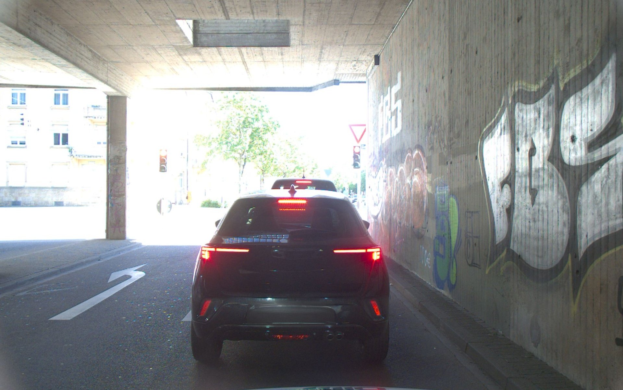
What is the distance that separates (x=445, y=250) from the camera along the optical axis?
7724 mm

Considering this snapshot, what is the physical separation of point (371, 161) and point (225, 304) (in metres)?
11.3

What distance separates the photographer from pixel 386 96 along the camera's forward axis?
1264cm

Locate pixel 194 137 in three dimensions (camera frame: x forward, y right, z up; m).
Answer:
(55.54, -12.96, 5.49)

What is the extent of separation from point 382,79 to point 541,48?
8.64 meters

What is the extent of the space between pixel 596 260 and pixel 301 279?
2245 mm

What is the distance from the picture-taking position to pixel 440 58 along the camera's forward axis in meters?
8.02

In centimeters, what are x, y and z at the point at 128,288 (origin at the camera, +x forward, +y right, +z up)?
(818, -294, -144)

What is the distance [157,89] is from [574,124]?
1538 cm

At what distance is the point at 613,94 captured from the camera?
3689mm

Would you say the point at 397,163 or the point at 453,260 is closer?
the point at 453,260

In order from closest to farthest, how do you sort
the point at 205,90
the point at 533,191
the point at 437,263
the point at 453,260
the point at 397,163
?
the point at 533,191, the point at 453,260, the point at 437,263, the point at 397,163, the point at 205,90

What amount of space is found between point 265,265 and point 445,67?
4732mm

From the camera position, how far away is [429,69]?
8.72 meters

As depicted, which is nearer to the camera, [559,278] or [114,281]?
[559,278]

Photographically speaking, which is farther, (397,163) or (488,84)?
(397,163)

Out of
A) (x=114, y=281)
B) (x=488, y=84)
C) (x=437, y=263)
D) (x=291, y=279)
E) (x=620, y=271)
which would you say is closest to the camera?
(x=620, y=271)

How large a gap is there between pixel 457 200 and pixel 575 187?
301 cm

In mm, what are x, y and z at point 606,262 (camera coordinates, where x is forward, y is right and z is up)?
(3744, 2071, -481)

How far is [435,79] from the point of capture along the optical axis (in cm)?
833

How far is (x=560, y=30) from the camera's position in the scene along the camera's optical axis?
4419 mm

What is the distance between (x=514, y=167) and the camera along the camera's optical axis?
5.28 metres

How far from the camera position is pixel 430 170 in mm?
8555
